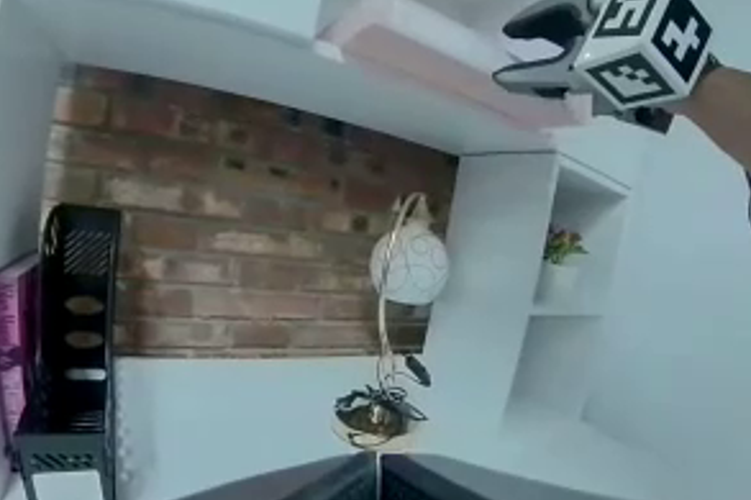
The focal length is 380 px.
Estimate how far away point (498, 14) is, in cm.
62.8
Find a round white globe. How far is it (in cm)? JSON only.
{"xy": [419, 275], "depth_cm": 59.0}
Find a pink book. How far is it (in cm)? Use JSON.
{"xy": [14, 291], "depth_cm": 31.4}
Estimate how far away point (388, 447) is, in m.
0.569
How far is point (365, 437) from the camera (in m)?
0.575
